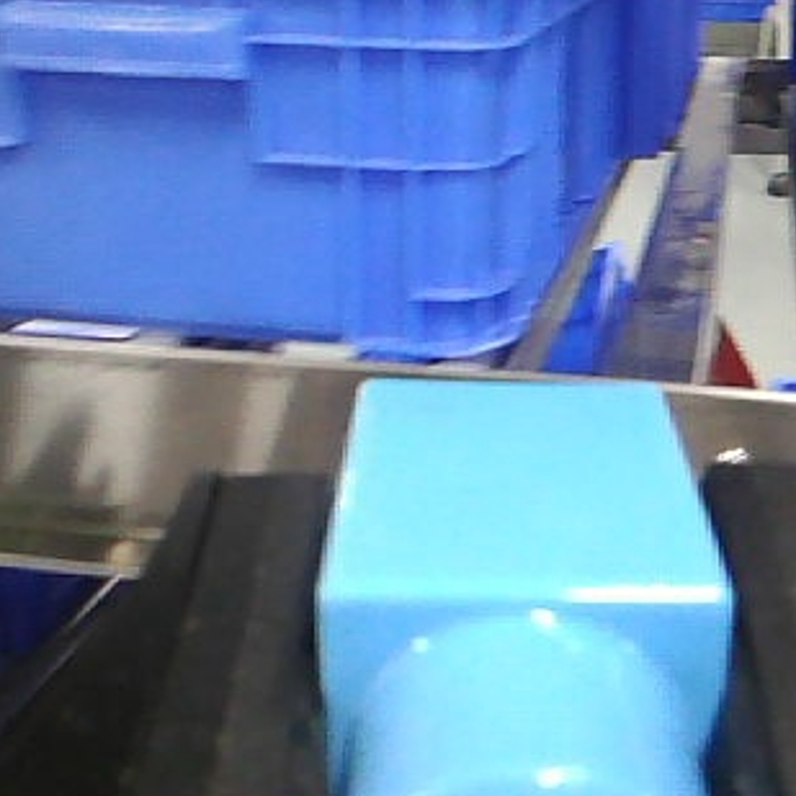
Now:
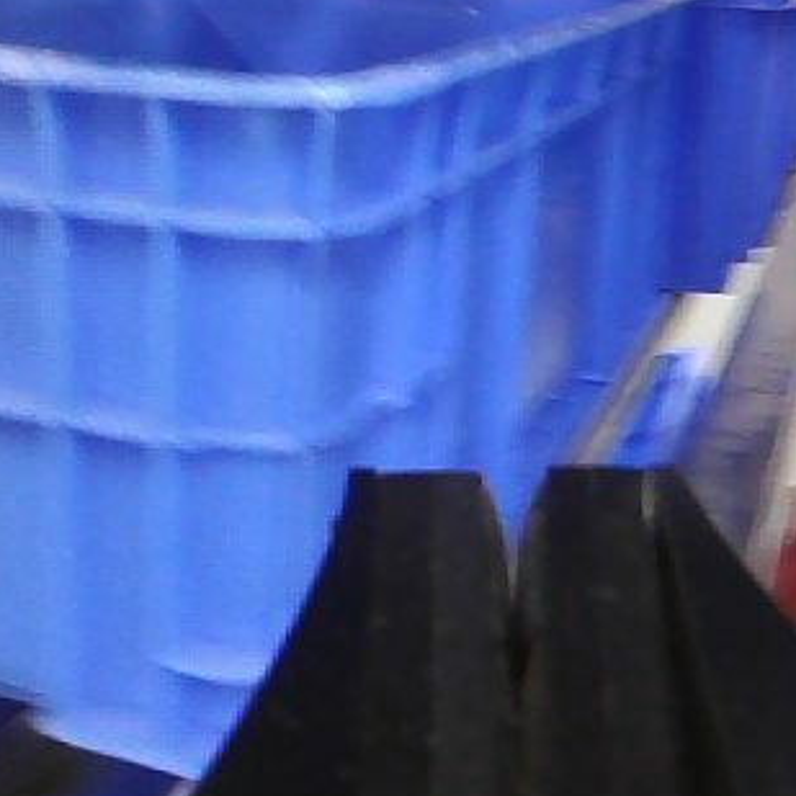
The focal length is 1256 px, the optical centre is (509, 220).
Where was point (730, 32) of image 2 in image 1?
out of view
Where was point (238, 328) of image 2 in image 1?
[451, 102]
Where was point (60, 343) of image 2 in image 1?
[355, 117]
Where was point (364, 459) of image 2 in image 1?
[506, 184]
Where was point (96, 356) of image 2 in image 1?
[372, 124]
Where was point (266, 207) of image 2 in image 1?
[469, 34]
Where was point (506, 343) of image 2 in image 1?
[553, 143]
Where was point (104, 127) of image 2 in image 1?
out of view
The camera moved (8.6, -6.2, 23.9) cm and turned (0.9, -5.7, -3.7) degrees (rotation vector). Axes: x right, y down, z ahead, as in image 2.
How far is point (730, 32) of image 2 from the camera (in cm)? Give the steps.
Same point in image 1: out of view, so can't triangulate
Depth ≈ 63.3 cm
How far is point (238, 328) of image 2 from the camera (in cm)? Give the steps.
Same point in image 1: (451, 102)
Lens distortion: small
Without the rotation = (451, 102) rotated by (-0.9, 5.7, 3.7) degrees = (583, 122)
Shift in x = 583 - 238 = 345 px
Pixels from centre = 583 - 509 = 74 px
Depth = (focal length × move right - pixels from centre × move ahead) / shift = (1256 × 8.6 - 74 × 23.9) / 345 = (10801.6 - 1768.6) / 345 = 9033 / 345 = 26.2 cm
